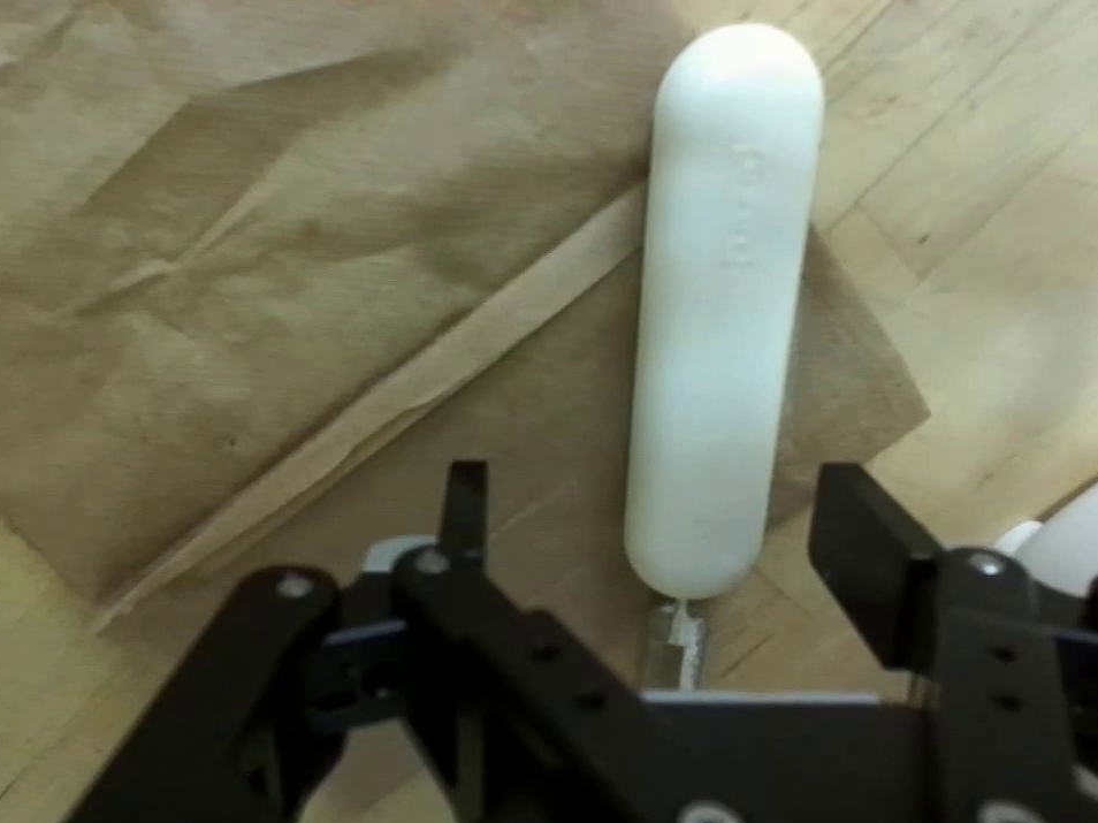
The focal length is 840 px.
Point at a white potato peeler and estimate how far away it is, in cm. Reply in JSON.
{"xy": [725, 311], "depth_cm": 15.6}
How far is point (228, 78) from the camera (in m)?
0.146
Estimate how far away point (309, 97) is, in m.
0.149
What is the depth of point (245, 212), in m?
0.156
